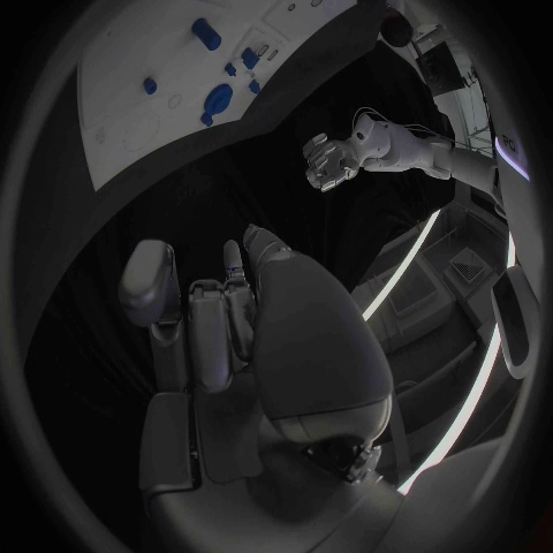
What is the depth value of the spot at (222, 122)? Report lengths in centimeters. 30.7cm or so.
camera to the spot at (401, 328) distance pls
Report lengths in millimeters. Close to 1634mm.
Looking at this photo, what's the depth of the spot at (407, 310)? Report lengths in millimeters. It's roughly 1676mm from the lens.
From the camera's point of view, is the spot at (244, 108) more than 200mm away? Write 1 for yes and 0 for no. 1
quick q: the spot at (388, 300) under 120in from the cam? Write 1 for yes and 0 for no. 1
